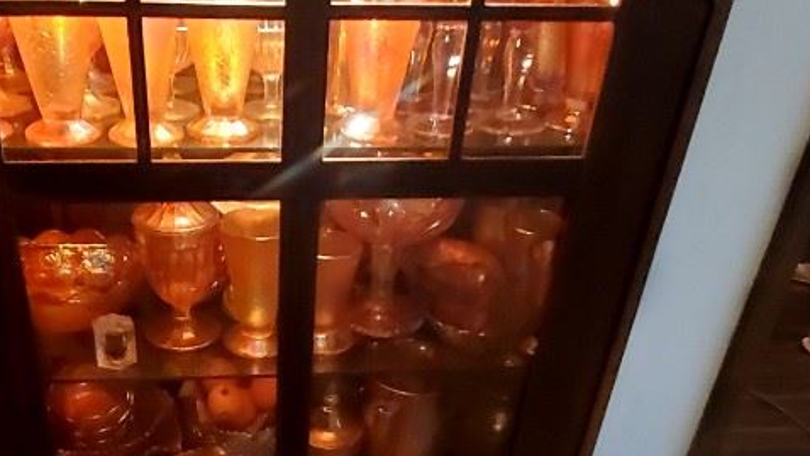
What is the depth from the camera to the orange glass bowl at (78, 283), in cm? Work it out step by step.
Opposite edges: (24, 283), (138, 283)
Physical size across the view ≈ 13.1 cm
Size in pixels = 138 - 24 = 114 px
Focal length ≈ 800 px
Distance = focal length × physical size / size in pixels = 800 × 13.1 / 114 = 91.9 cm
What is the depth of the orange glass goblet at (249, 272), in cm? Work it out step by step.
Opposite edges: (249, 203), (249, 359)
Physical size across the view ≈ 18.0 cm
Size in pixels = 359 - 203 = 156 px
Distance = focal length × physical size / size in pixels = 800 × 18.0 / 156 = 92.3 cm
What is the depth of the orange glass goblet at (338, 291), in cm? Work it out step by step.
Opposite edges: (341, 231), (331, 356)
Physical size across the view ≈ 14.9 cm
Size in pixels = √((341 - 331)² + (356 - 231)²) = 125 px
Distance = focal length × physical size / size in pixels = 800 × 14.9 / 125 = 95.4 cm
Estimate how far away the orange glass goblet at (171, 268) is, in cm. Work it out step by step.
Opposite edges: (175, 202), (181, 352)
Physical size across the view ≈ 17.5 cm
Size in pixels = √((181 - 175)² + (352 - 202)²) = 150 px
Distance = focal length × physical size / size in pixels = 800 × 17.5 / 150 = 93.3 cm
